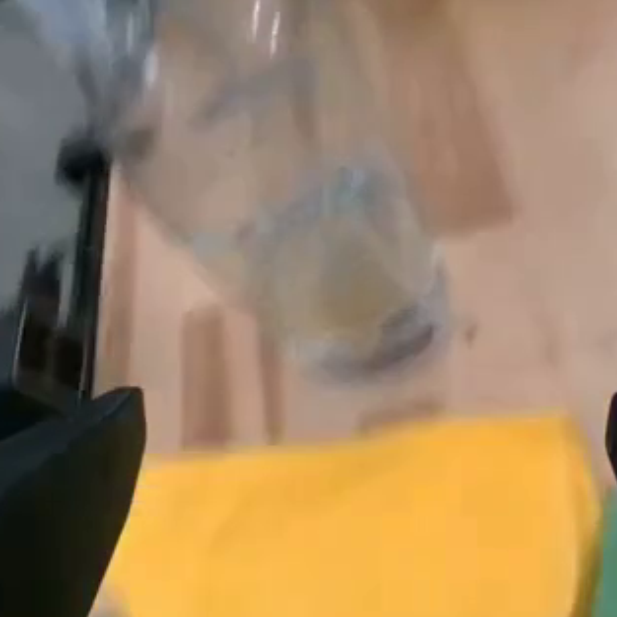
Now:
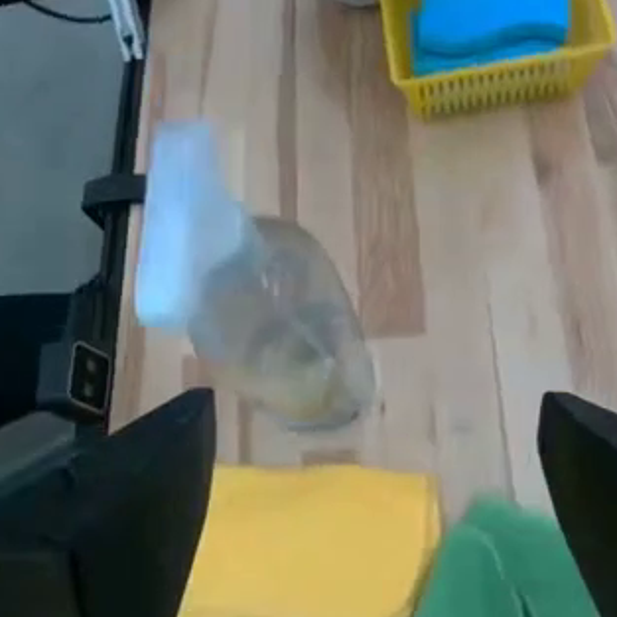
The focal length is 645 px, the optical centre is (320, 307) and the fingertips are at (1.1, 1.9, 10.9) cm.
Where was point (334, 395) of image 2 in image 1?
[391, 298]
